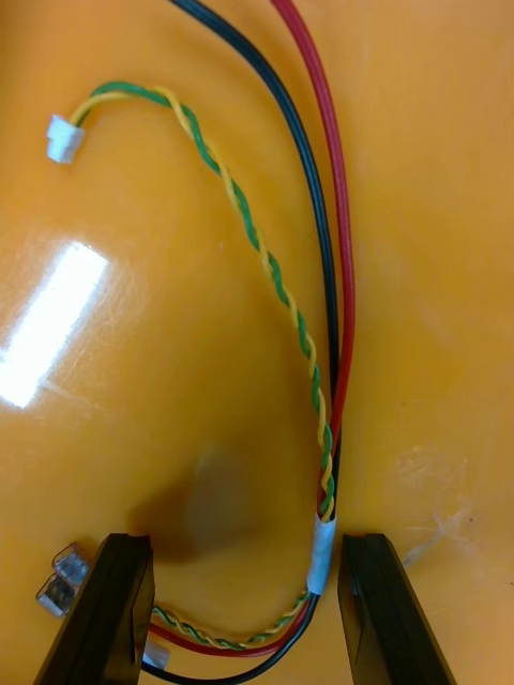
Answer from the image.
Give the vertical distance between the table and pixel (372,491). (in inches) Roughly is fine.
0

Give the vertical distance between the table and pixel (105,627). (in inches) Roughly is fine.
1

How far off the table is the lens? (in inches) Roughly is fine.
3

